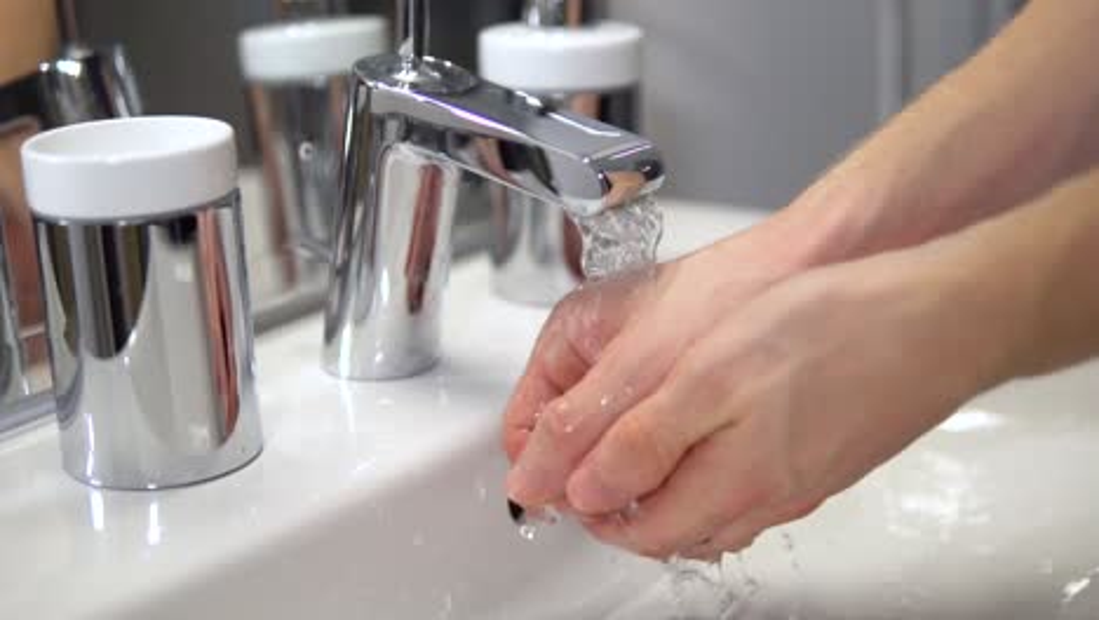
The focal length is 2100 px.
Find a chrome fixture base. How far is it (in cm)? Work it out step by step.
Pixel: (151, 348)
Edge pixels: (139, 221), (165, 487)
Size in the image = sqrt((165 - 139)**2 + (487 - 221)**2) = 267 px
True size ~ 9.5 cm
Distance from the camera = focal length * true size / size in the image = 2100 * 9.5 / 267 = 74.7 cm
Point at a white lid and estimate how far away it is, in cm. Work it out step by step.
Pixel: (130, 167)
Edge pixels: (24, 179), (236, 158)
Size in the image = sqrt((236 - 24)**2 + (179 - 158)**2) = 213 px
True size ~ 7.3 cm
Distance from the camera = focal length * true size / size in the image = 2100 * 7.3 / 213 = 72.0 cm
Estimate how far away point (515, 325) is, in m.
0.929
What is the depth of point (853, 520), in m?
0.899
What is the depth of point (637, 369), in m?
0.707
